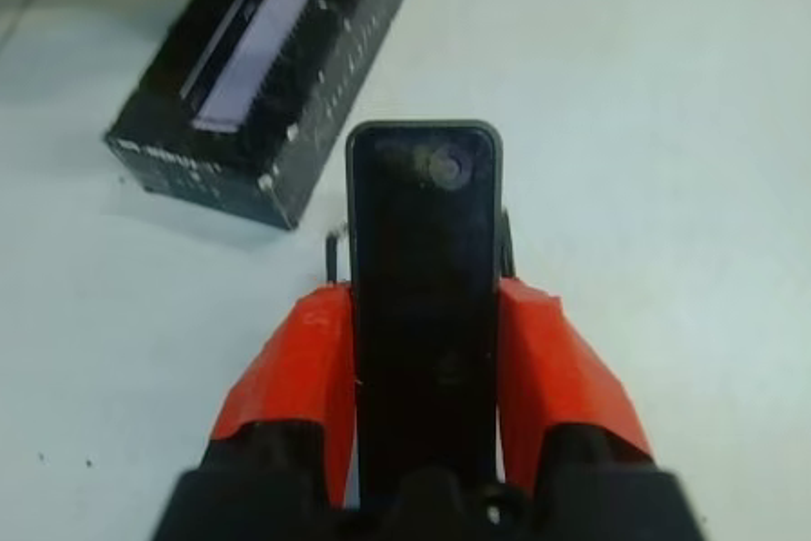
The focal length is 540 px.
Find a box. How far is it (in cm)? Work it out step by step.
Position in the image: (228, 127)
Endpoints: (186, 11), (356, 91)
Span in pixels = sqrt((356 - 186)**2 + (91 - 11)**2) = 188 px
Physical span ~ 5.8 cm
Depth = focal length * physical span / span in pixels = 540 * 5.8 / 188 = 16.7 cm
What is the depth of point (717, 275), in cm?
16.2
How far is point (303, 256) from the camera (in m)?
0.169
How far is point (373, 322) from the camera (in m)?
0.110
